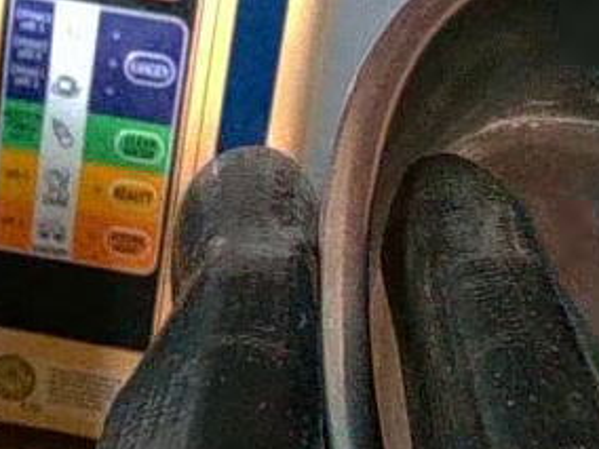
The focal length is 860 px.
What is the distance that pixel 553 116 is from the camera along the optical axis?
169 millimetres

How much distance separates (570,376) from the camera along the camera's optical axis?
0.211 feet

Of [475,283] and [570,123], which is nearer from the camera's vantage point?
[475,283]

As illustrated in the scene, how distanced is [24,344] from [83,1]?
0.453ft

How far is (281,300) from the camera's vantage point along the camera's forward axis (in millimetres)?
74

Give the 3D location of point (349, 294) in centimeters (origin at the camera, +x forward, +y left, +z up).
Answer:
(8.2, -0.5, -0.6)

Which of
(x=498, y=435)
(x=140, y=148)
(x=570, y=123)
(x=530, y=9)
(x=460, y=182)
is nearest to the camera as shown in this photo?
(x=498, y=435)

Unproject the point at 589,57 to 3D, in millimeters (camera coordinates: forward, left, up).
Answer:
(164, -56, 32)

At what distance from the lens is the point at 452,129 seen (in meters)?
0.150

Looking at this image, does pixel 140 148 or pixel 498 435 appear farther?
pixel 140 148

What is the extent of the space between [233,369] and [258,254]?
0.016 meters

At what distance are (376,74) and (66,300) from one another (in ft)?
0.861

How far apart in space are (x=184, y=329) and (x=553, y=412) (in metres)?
0.030

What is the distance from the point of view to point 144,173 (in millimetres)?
328

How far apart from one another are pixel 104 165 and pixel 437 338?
10.75 inches

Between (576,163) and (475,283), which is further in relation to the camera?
(576,163)

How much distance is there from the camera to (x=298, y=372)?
0.068 metres

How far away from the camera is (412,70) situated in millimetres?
106

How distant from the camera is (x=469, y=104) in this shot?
150 millimetres

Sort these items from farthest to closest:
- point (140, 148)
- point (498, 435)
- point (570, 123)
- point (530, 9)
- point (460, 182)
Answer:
point (140, 148) > point (570, 123) > point (530, 9) > point (460, 182) > point (498, 435)

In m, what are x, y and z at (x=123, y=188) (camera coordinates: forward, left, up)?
(0.330, 0.068, 0.014)

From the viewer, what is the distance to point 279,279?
0.250 feet

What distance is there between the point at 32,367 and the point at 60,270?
1.67 inches
